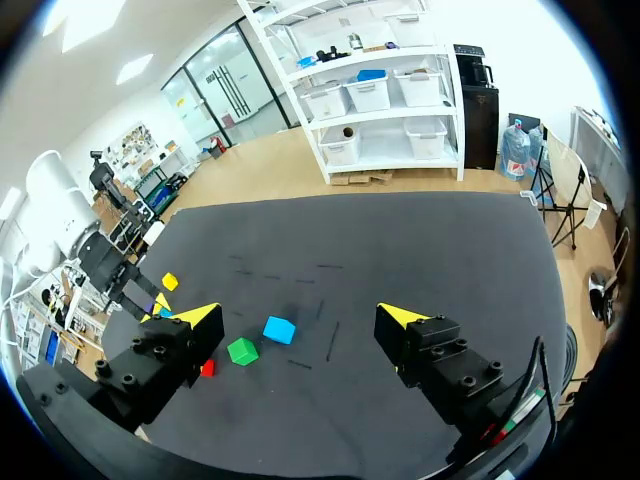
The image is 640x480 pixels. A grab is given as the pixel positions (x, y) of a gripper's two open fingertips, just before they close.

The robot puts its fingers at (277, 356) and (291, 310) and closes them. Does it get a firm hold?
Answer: Yes

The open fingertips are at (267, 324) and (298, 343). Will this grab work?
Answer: Yes

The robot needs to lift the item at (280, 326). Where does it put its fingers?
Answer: [[267, 345], [298, 319]]

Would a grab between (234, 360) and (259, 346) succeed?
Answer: Yes

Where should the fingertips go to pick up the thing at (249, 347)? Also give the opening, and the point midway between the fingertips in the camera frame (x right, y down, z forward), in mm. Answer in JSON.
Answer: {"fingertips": [[230, 364], [264, 343]], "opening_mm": 70, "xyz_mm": [-89, 184, 271]}

